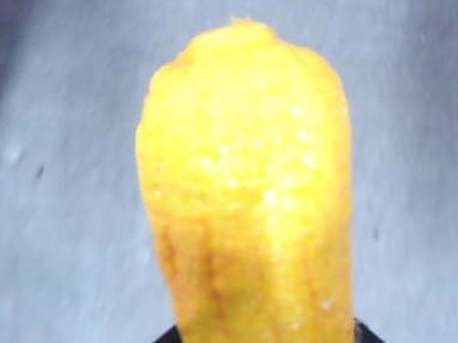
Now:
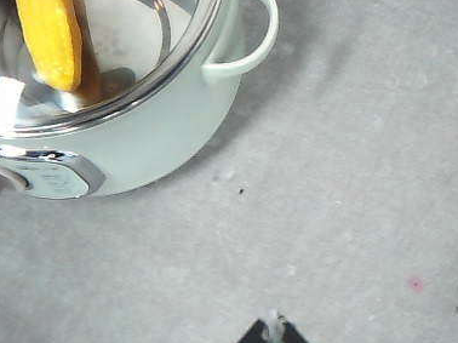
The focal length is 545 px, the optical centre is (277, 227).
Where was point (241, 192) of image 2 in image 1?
[41, 171]
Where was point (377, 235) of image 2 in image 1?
hidden
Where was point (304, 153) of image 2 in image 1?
[105, 86]
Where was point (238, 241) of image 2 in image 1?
[62, 241]
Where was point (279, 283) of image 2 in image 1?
[134, 277]
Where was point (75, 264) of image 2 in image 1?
out of view
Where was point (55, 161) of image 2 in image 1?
out of view
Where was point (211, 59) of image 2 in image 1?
out of view
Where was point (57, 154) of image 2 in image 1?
out of view
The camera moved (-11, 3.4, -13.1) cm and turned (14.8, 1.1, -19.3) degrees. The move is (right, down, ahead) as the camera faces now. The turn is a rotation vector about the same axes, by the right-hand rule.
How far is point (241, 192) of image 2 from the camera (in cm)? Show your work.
Match in image 1: (41, 171)
Lens distortion: small
With the camera's turn undone = (41, 171) rotated by (-14.8, -1.1, 19.3) degrees = (40, 233)
Disparity in x = 40 - 241 = -201 px
Pixels from centre = 40 - 277 = -237 px
Depth = (focal length * move right - pixels from centre * move ahead) / disparity = (545 * (-11) - (-237) * (-13.1)) / (-201) = (-5995 - 3104.7) / (-201) = -9099.7 / (-201) = 45.3 cm
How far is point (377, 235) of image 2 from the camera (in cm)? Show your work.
Match in image 1: hidden, so can't triangulate
Depth by eye ~ 44.3 cm
